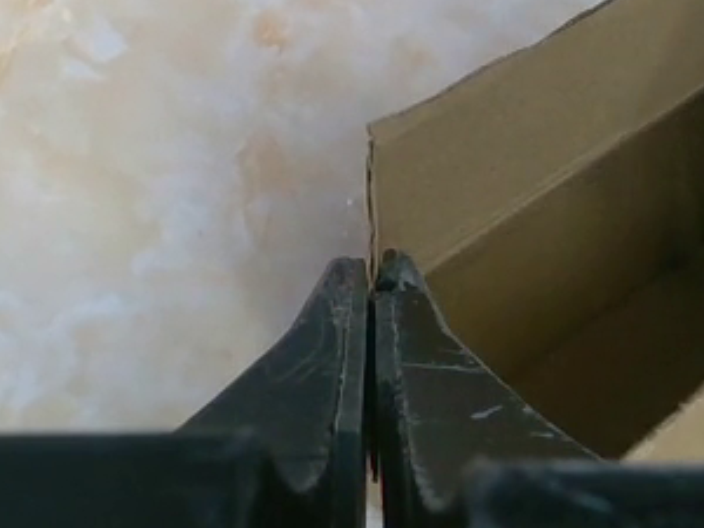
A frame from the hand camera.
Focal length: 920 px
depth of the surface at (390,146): 0.136 m
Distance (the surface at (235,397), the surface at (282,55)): 0.232 m
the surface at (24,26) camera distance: 0.294 m
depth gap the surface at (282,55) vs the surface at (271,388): 0.215 m
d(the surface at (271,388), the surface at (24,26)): 0.242 m
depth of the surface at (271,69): 0.306 m
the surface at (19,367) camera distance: 0.272 m
